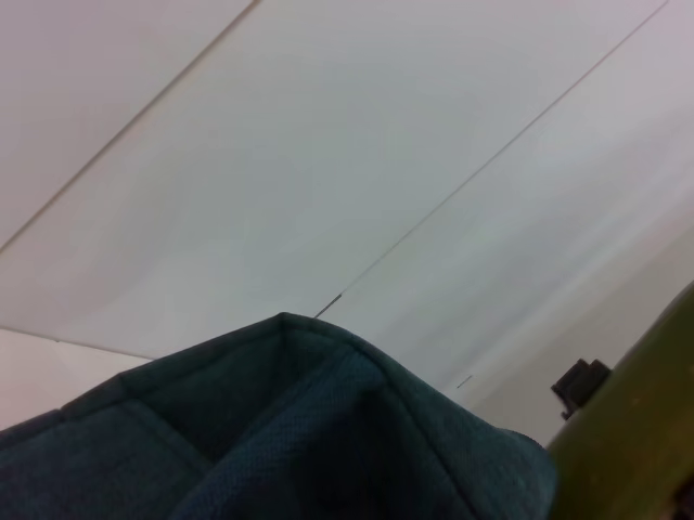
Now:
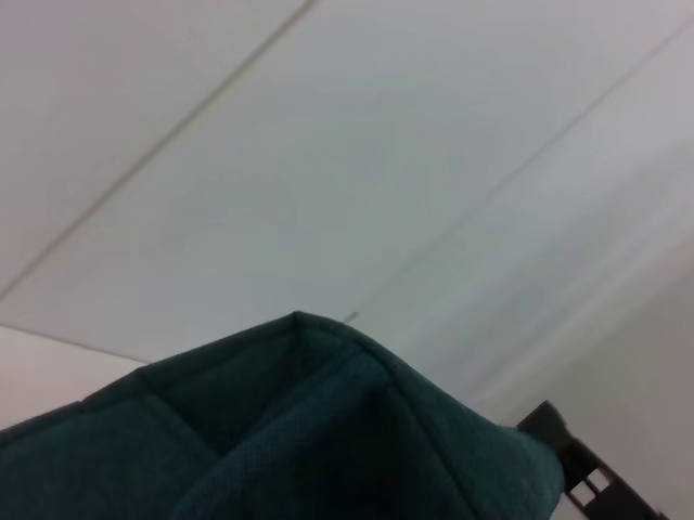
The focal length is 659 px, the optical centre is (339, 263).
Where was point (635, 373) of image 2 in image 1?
[621, 343]
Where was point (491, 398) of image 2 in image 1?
[478, 372]
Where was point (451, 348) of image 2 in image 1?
[436, 325]
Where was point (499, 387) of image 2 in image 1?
[485, 361]
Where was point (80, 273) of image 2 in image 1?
[41, 263]
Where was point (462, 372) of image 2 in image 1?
[448, 348]
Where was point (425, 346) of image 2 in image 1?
[410, 324]
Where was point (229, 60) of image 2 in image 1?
[189, 32]
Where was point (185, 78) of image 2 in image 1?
[142, 53]
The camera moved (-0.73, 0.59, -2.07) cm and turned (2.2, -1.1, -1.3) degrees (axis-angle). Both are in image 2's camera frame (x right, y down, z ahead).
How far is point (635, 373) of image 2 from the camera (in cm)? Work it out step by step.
Match in image 1: (621, 343)
Lens distortion: small
With the camera's turn undone = (621, 343) rotated by (-2.2, 1.1, 1.3) degrees = (636, 376)
Parallax in y = 376 − 373 = 3 px, too small to triangulate
Depth by eye ≈ 157.6 cm
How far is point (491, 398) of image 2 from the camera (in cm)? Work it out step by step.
Match in image 1: (478, 372)
Lens distortion: small
With the camera's turn undone = (478, 372) rotated by (-2.2, 1.1, 1.3) degrees = (489, 402)
Parallax in y = 402 − 398 = 4 px, too small to triangulate
Depth by eye ≈ 134.8 cm
